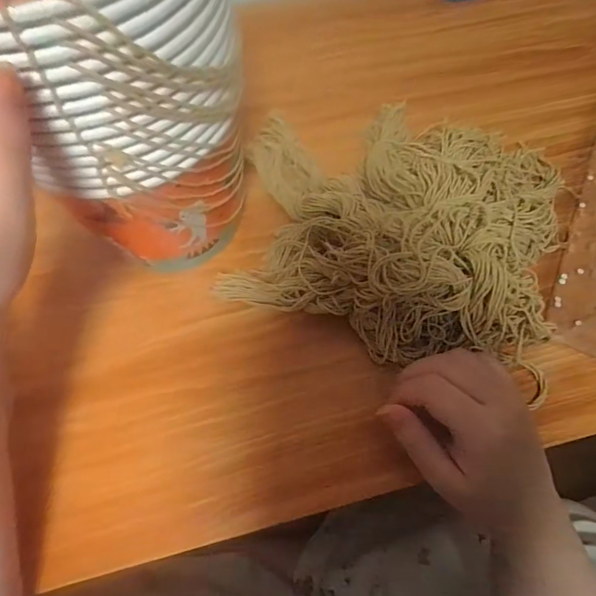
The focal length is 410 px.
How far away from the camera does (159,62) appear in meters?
0.183

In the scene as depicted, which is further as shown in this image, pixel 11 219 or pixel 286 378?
pixel 286 378

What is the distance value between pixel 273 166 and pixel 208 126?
16.0 cm

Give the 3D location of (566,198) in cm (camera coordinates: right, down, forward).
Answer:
(25.9, -9.6, 39.6)

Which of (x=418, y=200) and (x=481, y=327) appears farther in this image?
(x=418, y=200)

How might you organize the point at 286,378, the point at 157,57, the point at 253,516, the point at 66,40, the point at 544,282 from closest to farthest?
1. the point at 66,40
2. the point at 157,57
3. the point at 253,516
4. the point at 286,378
5. the point at 544,282

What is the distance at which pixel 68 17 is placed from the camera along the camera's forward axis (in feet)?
0.491

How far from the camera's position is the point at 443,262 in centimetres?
29.3

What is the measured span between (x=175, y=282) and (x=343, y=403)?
178 mm

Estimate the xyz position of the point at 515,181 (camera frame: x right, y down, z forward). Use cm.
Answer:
(18.6, -9.9, 35.1)

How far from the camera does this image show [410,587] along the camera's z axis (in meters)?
0.420

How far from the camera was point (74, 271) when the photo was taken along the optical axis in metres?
0.357

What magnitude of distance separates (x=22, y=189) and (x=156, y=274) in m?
0.194

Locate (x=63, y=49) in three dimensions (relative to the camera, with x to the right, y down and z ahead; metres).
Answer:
(-0.091, -0.097, 0.159)

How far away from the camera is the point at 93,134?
0.195 meters

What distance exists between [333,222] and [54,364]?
0.250 metres

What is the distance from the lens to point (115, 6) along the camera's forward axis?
6.07 inches

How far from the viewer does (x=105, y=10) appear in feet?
0.500

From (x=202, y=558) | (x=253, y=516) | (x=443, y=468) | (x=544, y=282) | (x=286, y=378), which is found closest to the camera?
(x=443, y=468)

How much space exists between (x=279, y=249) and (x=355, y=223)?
6.8 cm

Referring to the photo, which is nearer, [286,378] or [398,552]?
[286,378]

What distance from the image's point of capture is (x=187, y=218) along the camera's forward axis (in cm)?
29.2

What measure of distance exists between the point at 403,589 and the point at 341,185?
0.411 meters
